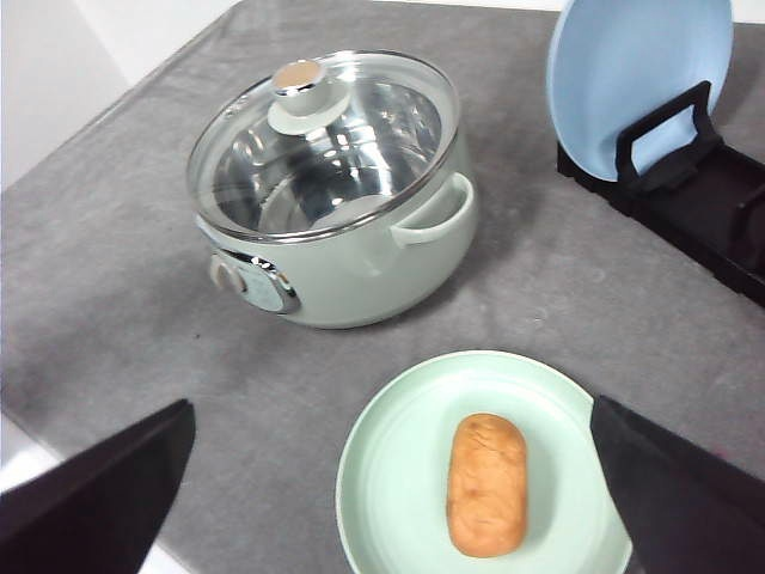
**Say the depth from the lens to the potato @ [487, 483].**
Approx. 13.2 inches.

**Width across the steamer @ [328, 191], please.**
Approx. 8.9 inches.

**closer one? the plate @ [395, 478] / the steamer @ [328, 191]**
The plate.

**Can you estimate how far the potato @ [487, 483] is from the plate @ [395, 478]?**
Approx. 3.4 inches.

